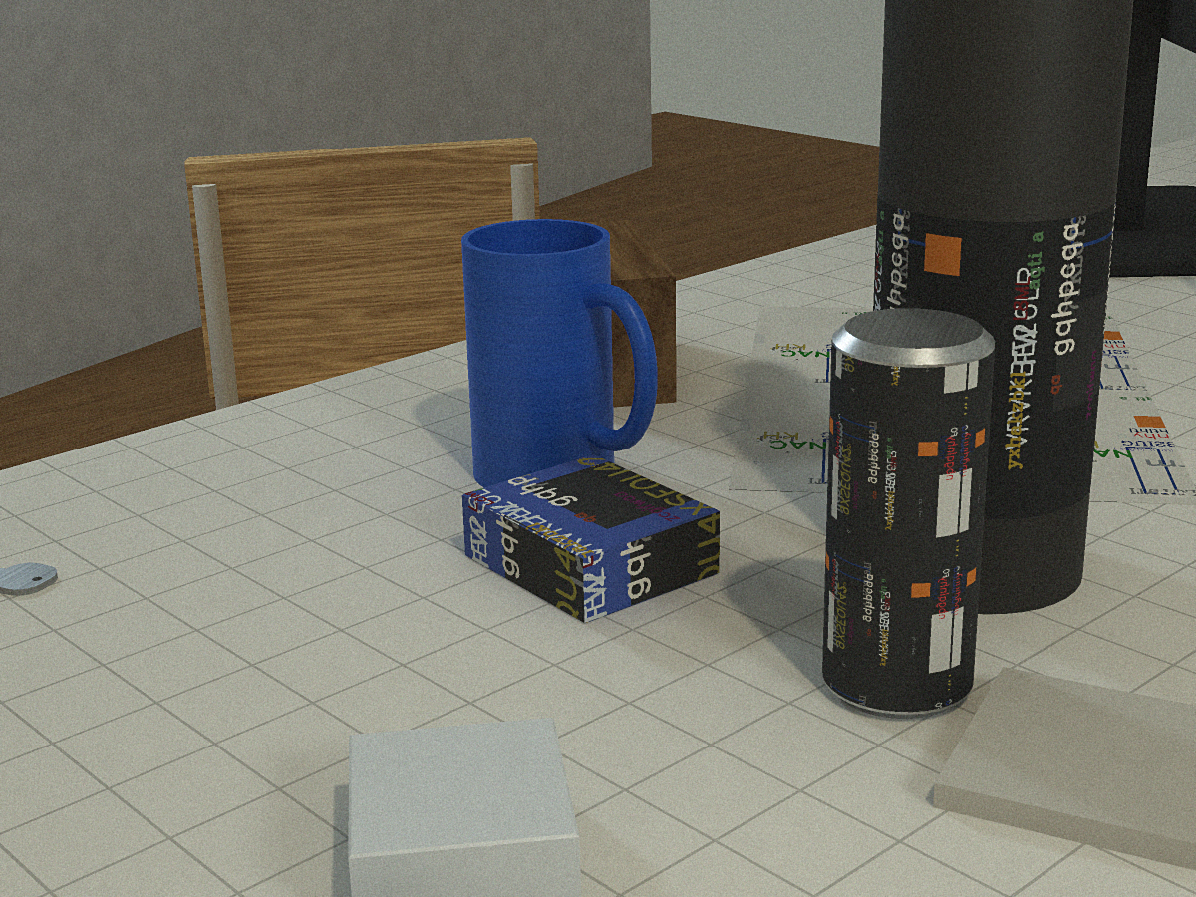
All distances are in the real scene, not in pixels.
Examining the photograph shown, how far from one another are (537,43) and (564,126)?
0.309m

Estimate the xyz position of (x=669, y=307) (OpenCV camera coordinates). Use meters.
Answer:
(0.037, -0.072, 0.883)

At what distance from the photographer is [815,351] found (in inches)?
38.44

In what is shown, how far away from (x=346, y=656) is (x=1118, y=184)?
734mm

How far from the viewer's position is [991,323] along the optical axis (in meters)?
0.624

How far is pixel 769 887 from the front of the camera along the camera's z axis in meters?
0.505

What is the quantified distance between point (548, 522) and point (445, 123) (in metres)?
4.446

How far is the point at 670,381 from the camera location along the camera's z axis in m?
0.897

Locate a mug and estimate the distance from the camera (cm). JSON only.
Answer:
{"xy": [547, 348], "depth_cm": 75.8}

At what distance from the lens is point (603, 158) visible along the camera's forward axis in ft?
18.849

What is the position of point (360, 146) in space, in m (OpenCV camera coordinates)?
(-0.652, -0.829, 4.710)

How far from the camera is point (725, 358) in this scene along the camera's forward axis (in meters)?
0.969

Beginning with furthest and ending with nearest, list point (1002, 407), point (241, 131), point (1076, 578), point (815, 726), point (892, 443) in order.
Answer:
1. point (241, 131)
2. point (1076, 578)
3. point (1002, 407)
4. point (815, 726)
5. point (892, 443)

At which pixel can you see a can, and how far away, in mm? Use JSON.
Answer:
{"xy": [905, 509], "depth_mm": 561}

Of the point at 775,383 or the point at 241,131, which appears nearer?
the point at 775,383

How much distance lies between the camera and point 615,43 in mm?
5679

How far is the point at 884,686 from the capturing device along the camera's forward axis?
0.586 m

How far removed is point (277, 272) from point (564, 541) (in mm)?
1485

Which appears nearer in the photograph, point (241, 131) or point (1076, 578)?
point (1076, 578)
